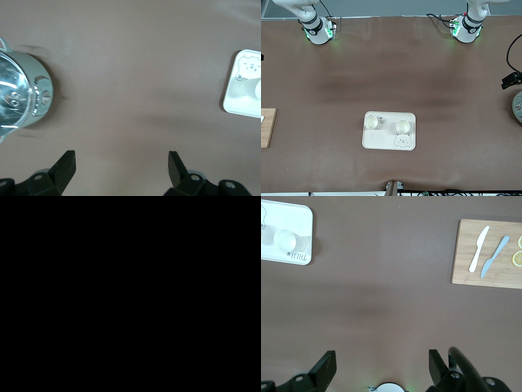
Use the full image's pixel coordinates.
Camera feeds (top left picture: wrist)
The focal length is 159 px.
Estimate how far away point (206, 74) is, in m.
0.549
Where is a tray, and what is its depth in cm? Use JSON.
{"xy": [236, 104], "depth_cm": 56.3}
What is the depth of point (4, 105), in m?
0.439
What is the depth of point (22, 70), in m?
0.410
